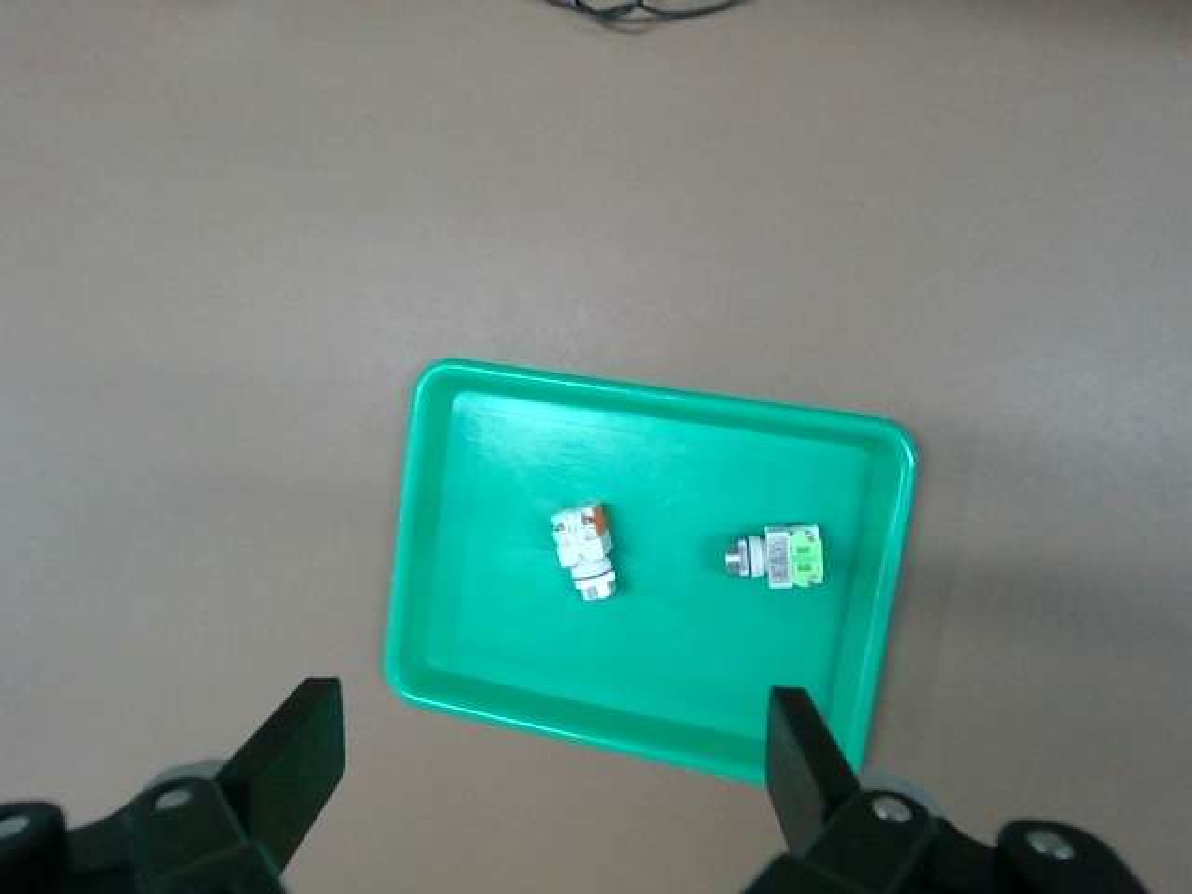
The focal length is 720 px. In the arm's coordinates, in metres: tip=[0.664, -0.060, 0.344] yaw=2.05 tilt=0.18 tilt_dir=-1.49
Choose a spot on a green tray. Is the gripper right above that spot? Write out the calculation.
Green tray: pixel (660, 671)
Spot straight below the gripper: (673, 533)
Offset right in the picture: about -0.012 m
Offset up in the picture: about -0.100 m
Picture right, in the arm's axes = (cos(yaw), sin(yaw)) = (cos(2.05), sin(2.05)) = (-0.461, 0.887)
Picture up, in the arm's axes = (-sin(yaw), cos(yaw)) = (-0.887, -0.461)
Move = offset right * picture right + offset up * picture up = -0.012 * (-0.461, 0.887) + (-0.100) * (-0.887, -0.461) = (0.094, 0.035) m
Target = tip + move = (0.664, -0.060) + (0.094, 0.035) = (0.758, -0.025) m
Length of the move = sqrt(0.094^2 + 0.035^2) = 0.100 m
Lined up (within 0.02 m)? 0.100 >= 0.02, so no
